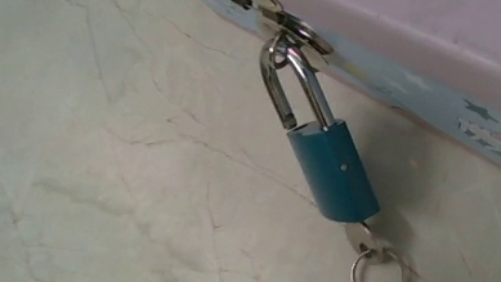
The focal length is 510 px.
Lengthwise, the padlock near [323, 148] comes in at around 50 millimetres.
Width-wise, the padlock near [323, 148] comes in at 13 millimetres.
